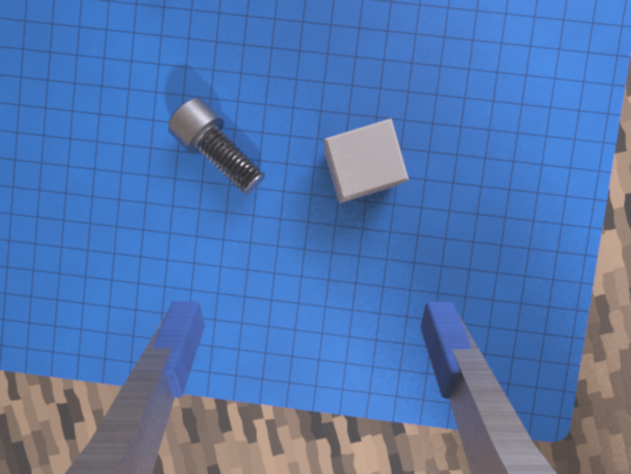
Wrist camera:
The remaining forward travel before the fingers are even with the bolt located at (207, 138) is 0.146 m.
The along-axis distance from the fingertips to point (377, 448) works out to 0.054 m.
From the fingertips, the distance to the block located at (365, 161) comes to 0.116 m.
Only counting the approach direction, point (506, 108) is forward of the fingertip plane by 0.173 m.
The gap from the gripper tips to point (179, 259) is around 0.175 m.
